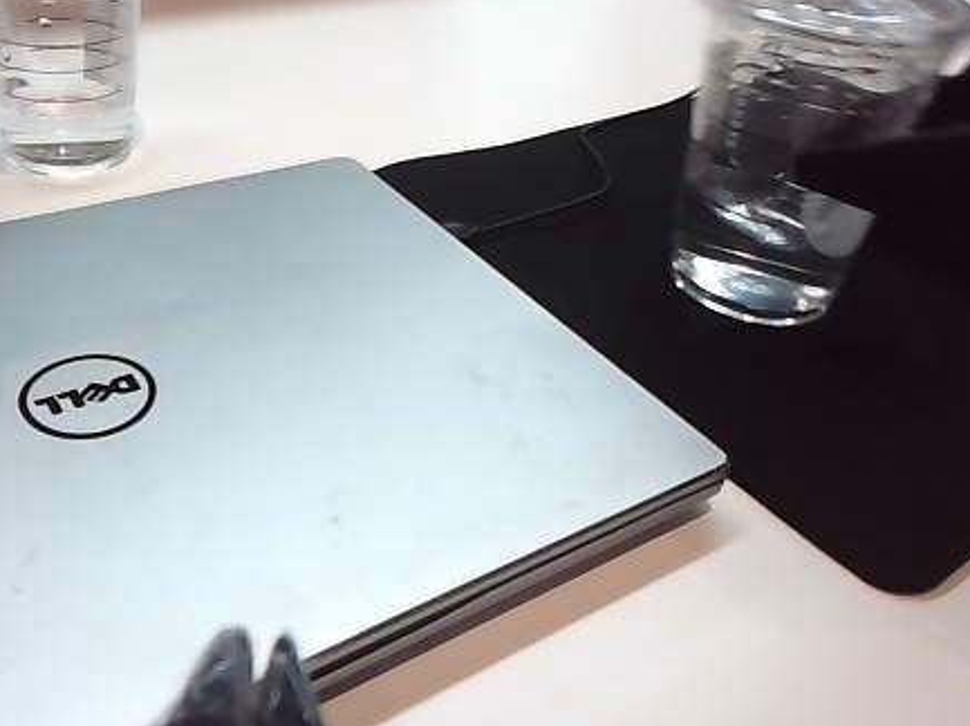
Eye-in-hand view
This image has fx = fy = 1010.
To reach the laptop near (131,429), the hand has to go left.
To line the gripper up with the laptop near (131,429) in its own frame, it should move 5.9 cm to the left and 10.8 cm down.
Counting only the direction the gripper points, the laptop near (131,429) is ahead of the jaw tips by 17.3 cm.
